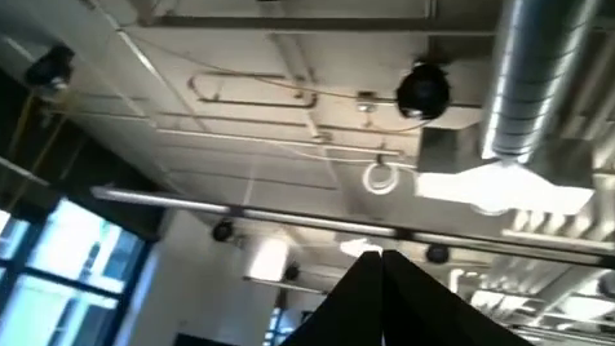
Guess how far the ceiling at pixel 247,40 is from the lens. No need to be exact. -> 8 feet
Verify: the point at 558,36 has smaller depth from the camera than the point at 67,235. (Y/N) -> Y
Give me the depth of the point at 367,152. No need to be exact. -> 10 feet
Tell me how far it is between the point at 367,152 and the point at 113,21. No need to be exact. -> 6 feet
